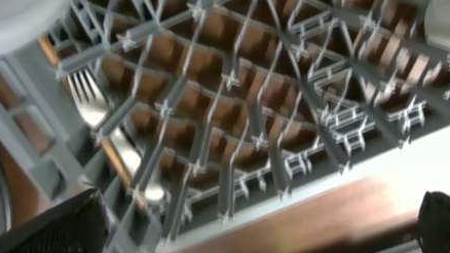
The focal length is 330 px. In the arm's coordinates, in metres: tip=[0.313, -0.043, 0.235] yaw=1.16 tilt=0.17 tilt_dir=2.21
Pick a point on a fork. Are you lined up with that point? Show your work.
Fork: at (92, 105)
Going straight down, the gripper lands at: (244, 55)
Offset right in the picture ≈ -0.131 m
Offset up in the picture ≈ -0.035 m
Picture right, in the arm's axes = (cos(yaw), sin(yaw)) = (cos(1.16), sin(1.16)) = (0.399, 0.917)
Picture up, in the arm's axes = (-sin(yaw), cos(yaw)) = (-0.917, 0.399)
Move = offset right · picture right + offset up · picture up = -0.131 · (0.399, 0.917) + (-0.035) · (-0.917, 0.399) = (-0.020, -0.134) m
New position = tip + move = (0.313, -0.043) + (-0.020, -0.134) = (0.293, -0.177) m
Length of the move = √((-0.020)² + (-0.134)²) = 0.135 m
Lined up (within 0.02 m)? 0.135 ≥ 0.02, so no
